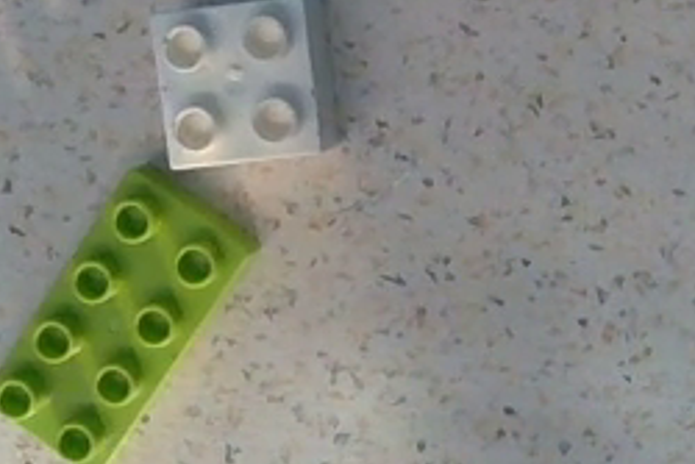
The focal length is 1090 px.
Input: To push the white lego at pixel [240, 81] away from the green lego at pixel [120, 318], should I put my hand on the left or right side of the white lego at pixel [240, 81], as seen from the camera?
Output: left
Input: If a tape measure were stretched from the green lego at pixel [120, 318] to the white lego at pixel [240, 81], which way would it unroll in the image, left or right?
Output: right
